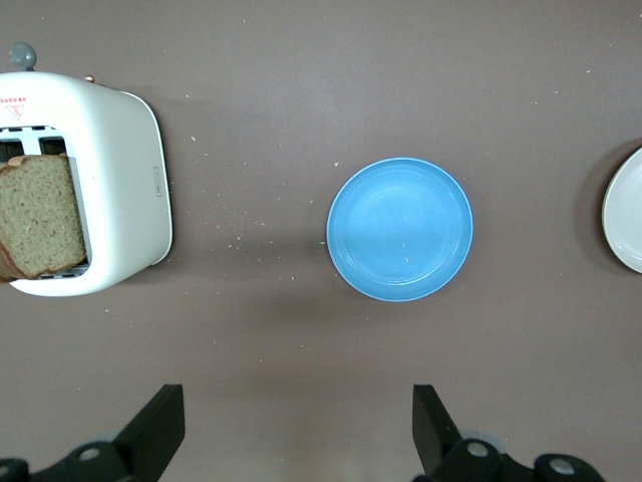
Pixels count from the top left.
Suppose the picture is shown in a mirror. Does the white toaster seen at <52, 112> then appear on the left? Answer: no
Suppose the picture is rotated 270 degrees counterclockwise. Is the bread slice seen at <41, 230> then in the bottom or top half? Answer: top
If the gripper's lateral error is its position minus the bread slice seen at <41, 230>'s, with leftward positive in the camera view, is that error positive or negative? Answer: negative
